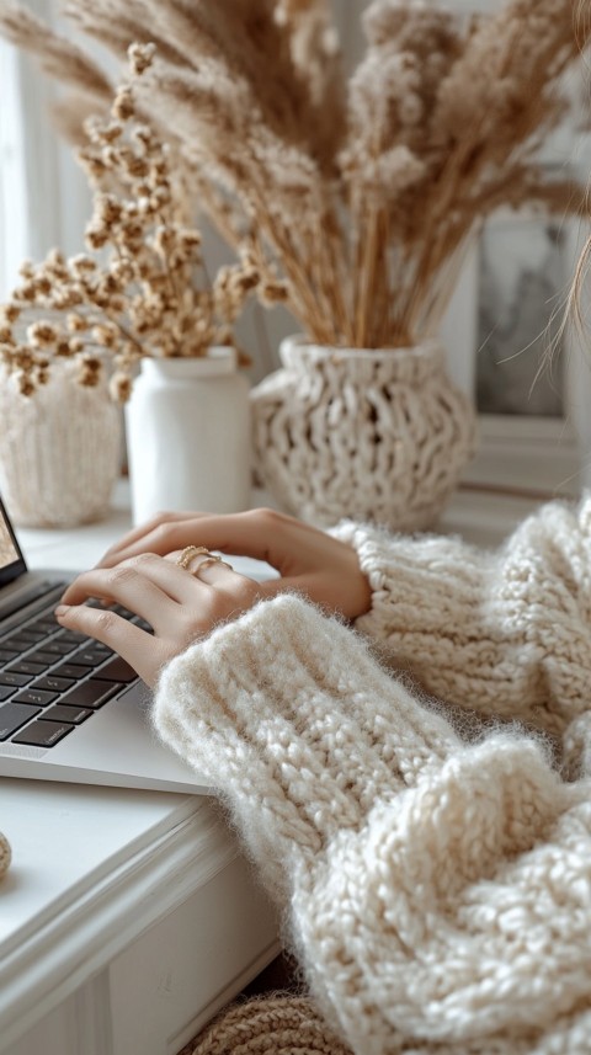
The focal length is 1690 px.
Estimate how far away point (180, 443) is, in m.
1.35
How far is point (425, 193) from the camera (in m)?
1.40
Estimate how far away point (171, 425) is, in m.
1.34
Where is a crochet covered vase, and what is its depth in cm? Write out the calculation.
Position in the image: (362, 433)
Opposite edges: (254, 421), (473, 446)
Apparent size = sqrt((473 - 254)**2 + (446 - 421)**2) = 220 px
Actual size ~ 18.0 cm
Distance = focal length * actual size / apparent size = 1690 * 18.0 / 220 = 138.3 cm
